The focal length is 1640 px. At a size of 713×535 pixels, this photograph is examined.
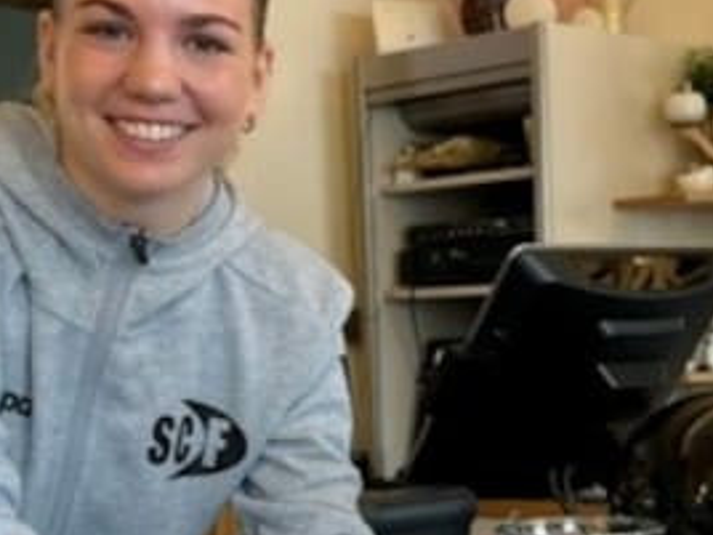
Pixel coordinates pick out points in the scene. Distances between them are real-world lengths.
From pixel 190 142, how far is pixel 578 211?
2.71 m

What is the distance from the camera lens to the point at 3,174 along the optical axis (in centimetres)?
134

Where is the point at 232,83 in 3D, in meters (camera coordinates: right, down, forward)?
(-0.10, -0.15, 1.37)

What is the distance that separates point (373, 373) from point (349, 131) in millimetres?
665

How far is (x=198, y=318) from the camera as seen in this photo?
4.61 ft

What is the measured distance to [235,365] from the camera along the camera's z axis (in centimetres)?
141

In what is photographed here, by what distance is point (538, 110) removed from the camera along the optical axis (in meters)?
3.94

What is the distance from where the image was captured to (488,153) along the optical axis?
4152mm

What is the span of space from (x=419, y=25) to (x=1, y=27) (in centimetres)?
187

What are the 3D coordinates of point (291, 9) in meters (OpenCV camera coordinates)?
(-0.17, -0.68, 4.42)

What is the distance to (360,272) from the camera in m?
4.47

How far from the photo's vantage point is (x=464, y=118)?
14.4 feet

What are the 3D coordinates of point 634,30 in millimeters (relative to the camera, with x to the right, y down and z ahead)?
(757, -645, 4439)

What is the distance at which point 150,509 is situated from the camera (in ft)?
4.64

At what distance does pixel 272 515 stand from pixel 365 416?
307 cm

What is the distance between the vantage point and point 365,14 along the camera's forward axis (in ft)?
15.0

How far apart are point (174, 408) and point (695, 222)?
306 centimetres

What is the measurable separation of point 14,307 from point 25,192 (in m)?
0.09
